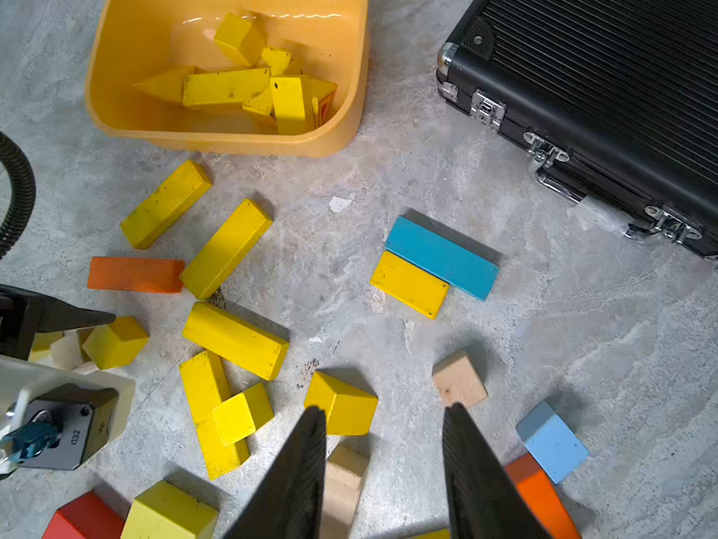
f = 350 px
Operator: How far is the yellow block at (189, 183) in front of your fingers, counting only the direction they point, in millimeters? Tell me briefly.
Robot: Still 246 mm.
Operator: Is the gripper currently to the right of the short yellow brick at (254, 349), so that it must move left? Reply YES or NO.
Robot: YES
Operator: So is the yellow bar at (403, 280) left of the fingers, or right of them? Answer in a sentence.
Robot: I'd say right.
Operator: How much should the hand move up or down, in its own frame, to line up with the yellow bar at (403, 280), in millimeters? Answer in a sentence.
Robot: The up/down move of the end effector in its own frame that lines it up with the yellow bar at (403, 280) is 77 mm down.
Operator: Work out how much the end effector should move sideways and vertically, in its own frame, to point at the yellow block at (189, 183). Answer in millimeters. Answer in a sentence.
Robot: It's 176 mm to the left and 26 mm down.
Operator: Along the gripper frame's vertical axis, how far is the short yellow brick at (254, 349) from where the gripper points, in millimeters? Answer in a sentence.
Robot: It's 130 mm down in the gripper's frame.
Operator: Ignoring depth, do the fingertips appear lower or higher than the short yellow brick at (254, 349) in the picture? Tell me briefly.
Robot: In the picture, the fingertips appear lower than the short yellow brick at (254, 349).
